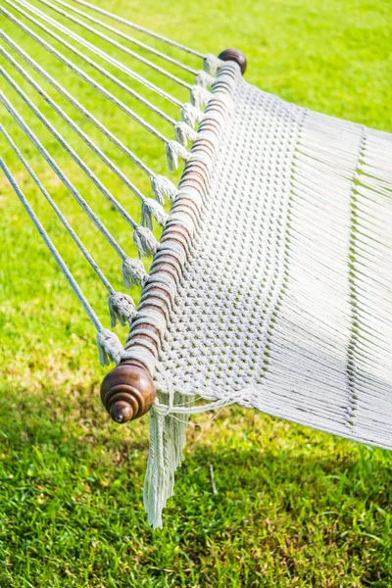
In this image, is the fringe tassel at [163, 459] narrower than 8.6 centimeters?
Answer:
yes
